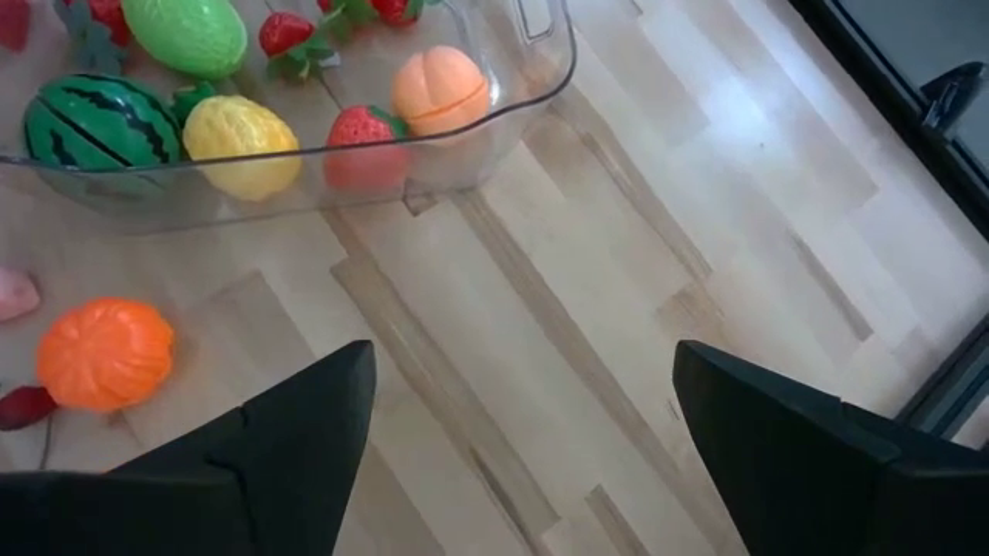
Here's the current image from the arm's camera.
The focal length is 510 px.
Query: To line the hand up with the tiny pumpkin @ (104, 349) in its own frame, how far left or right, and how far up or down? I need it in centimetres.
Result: To line the gripper up with the tiny pumpkin @ (104, 349) in its own frame, it should move 18 centimetres left and 5 centimetres down.
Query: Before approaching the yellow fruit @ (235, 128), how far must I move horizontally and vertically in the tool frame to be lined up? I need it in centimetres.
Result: Move the gripper 13 centimetres left and 4 centimetres up.
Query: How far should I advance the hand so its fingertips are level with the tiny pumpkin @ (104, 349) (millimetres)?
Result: Close to 95 millimetres.
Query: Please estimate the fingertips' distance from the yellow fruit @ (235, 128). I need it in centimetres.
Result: I estimate 20 centimetres.
